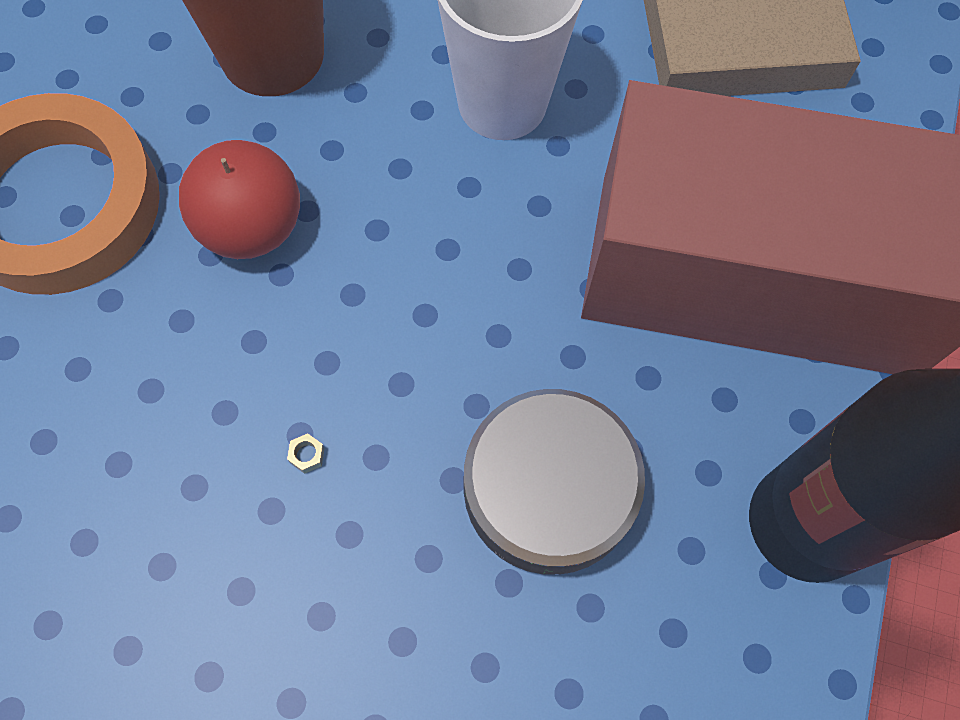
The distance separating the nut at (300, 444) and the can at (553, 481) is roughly 0.129m.
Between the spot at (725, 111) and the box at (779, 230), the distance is 0.065m.
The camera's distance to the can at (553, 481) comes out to 0.456m.
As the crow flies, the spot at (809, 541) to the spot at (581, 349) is 0.153m.
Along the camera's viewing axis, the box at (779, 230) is 0.440m out.
